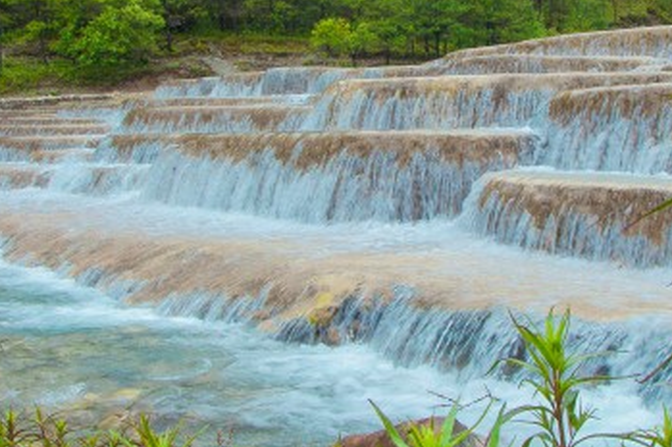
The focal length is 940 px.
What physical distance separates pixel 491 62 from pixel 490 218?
13547 mm

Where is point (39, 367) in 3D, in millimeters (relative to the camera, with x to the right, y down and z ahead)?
(-2552, 1218, 8601)

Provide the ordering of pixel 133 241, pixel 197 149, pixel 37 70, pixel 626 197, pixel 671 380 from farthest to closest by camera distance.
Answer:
1. pixel 37 70
2. pixel 197 149
3. pixel 133 241
4. pixel 626 197
5. pixel 671 380

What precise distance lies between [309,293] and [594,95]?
21.5 ft

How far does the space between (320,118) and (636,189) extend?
10.6 metres

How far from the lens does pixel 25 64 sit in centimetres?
4946

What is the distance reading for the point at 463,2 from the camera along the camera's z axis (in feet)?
159

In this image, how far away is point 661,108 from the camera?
13.1 m

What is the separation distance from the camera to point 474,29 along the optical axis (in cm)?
4960

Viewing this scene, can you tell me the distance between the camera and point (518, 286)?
926cm

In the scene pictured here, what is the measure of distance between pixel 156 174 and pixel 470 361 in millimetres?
11829

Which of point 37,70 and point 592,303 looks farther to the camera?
point 37,70

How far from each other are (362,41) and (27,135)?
2440 centimetres

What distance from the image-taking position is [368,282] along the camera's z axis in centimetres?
965

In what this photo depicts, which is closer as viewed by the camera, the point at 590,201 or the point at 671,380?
the point at 671,380

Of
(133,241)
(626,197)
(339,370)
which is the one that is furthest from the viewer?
(133,241)

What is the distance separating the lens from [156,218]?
16318 millimetres

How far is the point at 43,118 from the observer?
1266 inches

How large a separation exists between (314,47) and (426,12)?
7194 millimetres

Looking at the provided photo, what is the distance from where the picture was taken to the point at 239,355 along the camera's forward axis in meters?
8.91

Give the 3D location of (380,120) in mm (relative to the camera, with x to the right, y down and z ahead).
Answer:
(924, -2128, 19264)

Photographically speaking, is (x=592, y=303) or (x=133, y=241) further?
(x=133, y=241)

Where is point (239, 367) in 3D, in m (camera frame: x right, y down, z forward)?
(-0.83, 1.24, 8.55)
